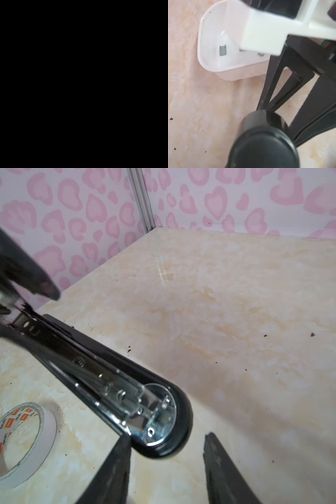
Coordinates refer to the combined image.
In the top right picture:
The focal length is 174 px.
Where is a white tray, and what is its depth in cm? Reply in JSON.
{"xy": [234, 69], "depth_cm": 29.6}
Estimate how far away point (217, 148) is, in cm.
29.8
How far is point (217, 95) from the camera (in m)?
0.345
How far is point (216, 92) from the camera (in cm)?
34.9
